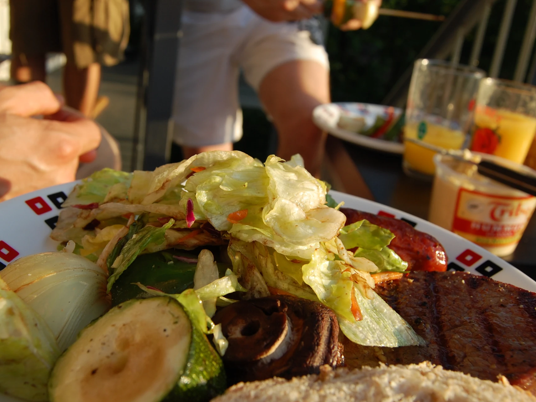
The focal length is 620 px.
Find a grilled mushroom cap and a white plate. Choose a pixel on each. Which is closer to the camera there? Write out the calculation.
Grilled mushroom cap: pixel (279, 337), depth ≈ 30.4 cm
White plate: pixel (358, 109), depth ≈ 81.2 cm
Depths: 30.4 < 81.2
Closer to the camera: grilled mushroom cap
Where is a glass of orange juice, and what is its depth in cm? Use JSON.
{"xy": [438, 111], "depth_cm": 69.0}
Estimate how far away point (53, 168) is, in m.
0.47
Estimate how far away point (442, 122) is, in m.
0.68
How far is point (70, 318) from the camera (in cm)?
33.3
